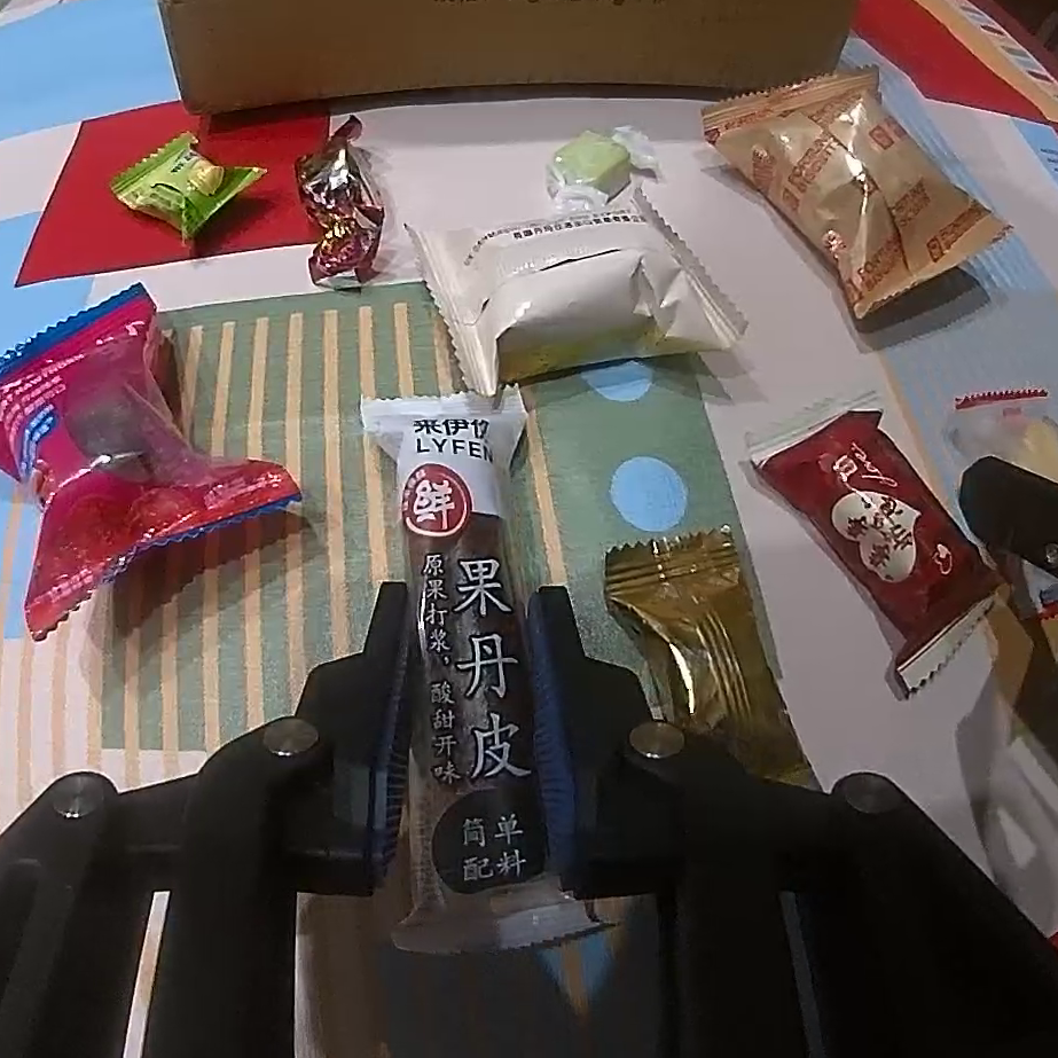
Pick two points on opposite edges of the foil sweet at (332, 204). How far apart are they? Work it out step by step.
Real size ≈ 2.1 cm
Opposite edges: (304, 209), (385, 197)
Size in the image = √((385 − 304)² + (209 − 197)²) = 82 px
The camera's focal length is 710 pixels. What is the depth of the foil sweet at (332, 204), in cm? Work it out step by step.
Depth = focal length × real size / size in the image = 710 × 2.1 / 82 = 18.2 cm
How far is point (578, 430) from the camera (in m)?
0.151
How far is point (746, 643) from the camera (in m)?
0.119
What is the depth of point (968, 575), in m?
0.114
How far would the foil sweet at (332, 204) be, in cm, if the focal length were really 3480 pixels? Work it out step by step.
Depth = focal length × real size / size in the image = 3480 × 2.1 / 82 = 89.1 cm
